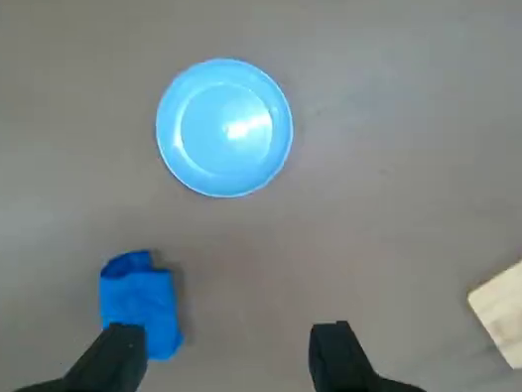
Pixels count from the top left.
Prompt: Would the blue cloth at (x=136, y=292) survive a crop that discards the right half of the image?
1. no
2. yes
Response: 2

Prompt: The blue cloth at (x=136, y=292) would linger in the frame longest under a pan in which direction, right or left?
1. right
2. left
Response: 2

